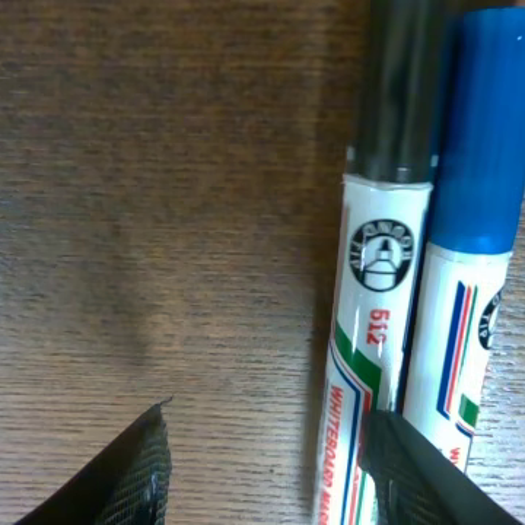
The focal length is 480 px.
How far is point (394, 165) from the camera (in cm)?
7.8
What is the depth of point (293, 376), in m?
0.111
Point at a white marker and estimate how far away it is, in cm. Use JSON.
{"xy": [505, 35], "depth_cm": 7.0}
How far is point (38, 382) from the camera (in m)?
0.112
